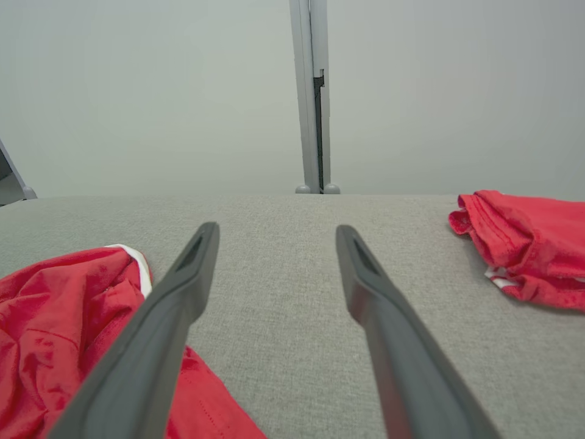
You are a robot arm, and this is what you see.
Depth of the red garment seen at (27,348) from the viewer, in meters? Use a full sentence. The camera sees the red garment seen at (27,348) at a depth of 0.176 meters.
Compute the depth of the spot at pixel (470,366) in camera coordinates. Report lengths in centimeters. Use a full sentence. In this image, the depth of the spot at pixel (470,366) is roughly 19.5 centimeters.
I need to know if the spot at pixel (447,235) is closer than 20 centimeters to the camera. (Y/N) N.
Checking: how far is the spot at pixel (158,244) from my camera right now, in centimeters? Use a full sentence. From the viewpoint of this photo, the spot at pixel (158,244) is 34.3 centimeters away.
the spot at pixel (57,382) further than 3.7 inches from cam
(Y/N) Y.
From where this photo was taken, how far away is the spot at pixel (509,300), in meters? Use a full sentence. The spot at pixel (509,300) appears at a camera distance of 0.236 meters.
